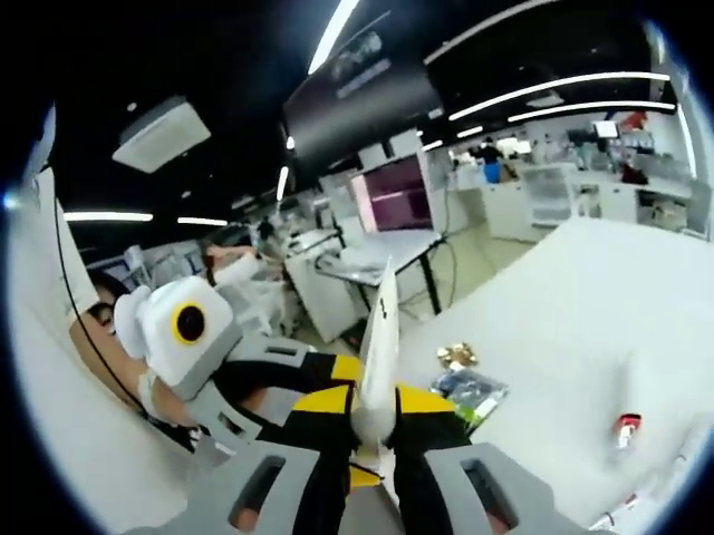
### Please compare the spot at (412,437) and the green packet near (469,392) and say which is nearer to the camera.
spot at (412,437)

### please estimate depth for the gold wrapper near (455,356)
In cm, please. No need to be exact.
39

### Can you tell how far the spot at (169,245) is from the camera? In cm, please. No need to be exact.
321

